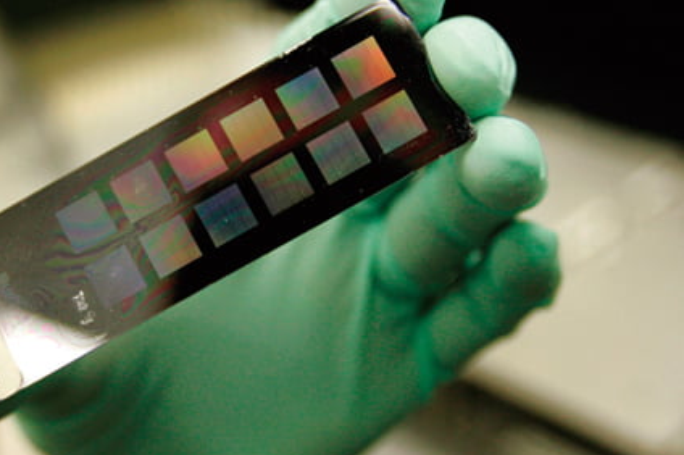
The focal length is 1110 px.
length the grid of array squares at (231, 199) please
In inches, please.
About 2.0 inches, I think.
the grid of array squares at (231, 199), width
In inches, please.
0.6 inches wide.
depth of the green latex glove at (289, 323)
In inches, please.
Roughly 7.8 inches from the viewpoint.
